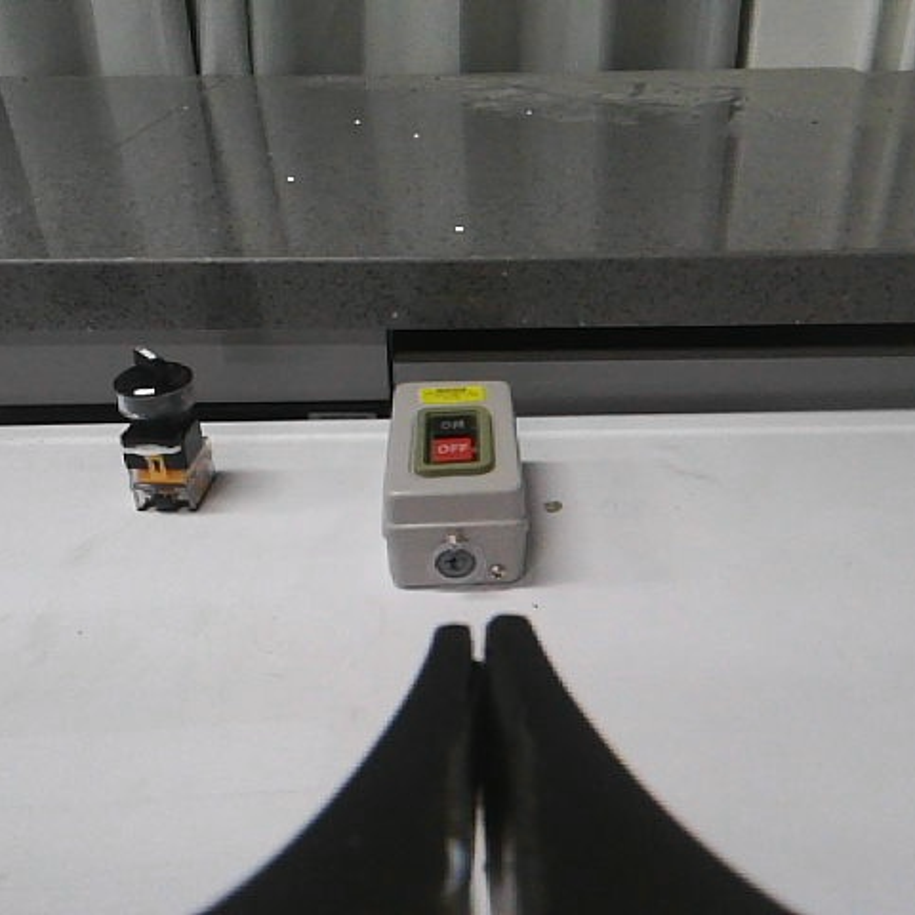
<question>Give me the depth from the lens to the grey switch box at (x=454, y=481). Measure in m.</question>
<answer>0.376 m</answer>
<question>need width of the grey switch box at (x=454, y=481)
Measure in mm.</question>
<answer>55 mm</answer>
